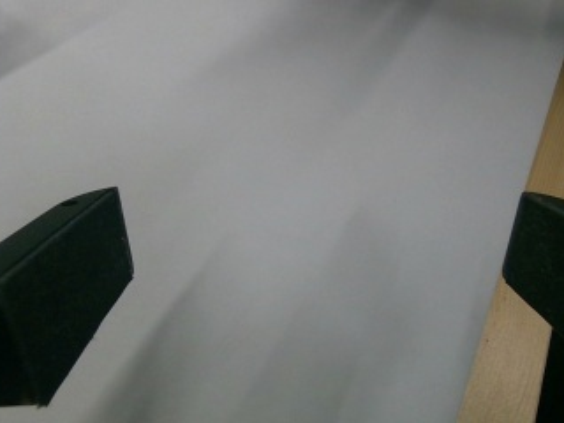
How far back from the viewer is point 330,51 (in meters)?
0.212

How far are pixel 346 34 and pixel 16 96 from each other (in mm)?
171

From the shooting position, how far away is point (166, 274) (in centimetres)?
13.1

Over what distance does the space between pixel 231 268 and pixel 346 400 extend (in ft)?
0.184

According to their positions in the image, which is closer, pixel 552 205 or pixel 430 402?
pixel 552 205

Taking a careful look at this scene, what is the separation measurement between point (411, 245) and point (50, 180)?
0.461 ft

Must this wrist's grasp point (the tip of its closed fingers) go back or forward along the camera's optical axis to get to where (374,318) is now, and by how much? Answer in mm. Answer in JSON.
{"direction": "forward", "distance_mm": 19}

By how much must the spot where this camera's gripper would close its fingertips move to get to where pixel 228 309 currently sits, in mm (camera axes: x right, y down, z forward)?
(-30, 30, 15)

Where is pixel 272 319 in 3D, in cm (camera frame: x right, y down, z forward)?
(-0.3, 3.6, 12.6)

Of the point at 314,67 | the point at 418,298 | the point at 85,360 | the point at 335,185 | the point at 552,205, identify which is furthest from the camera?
the point at 314,67

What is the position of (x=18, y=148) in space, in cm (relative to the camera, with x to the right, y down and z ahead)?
(-10.4, -2.5, 15.2)

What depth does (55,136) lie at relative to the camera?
158mm

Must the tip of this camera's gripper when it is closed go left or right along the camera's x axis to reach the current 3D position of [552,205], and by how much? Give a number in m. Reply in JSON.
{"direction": "right", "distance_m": 0.042}

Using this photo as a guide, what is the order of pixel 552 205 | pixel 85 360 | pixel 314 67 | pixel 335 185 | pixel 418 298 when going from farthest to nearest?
pixel 314 67 > pixel 335 185 > pixel 418 298 > pixel 85 360 > pixel 552 205

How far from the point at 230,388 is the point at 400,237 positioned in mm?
84

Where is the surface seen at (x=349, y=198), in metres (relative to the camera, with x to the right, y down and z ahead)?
(0.028, -0.005, 0.158)

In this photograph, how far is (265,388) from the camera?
0.114 m

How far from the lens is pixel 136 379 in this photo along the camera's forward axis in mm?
111

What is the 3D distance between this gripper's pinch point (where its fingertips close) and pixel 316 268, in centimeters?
3.3

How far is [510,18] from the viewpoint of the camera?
255 millimetres

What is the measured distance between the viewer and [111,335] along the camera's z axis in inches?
4.63

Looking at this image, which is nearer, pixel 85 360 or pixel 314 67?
pixel 85 360

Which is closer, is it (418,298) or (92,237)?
(92,237)

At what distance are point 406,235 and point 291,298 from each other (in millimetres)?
54

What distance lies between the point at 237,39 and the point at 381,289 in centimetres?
15.3

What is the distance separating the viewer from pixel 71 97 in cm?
17.1

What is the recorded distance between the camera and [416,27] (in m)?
0.236
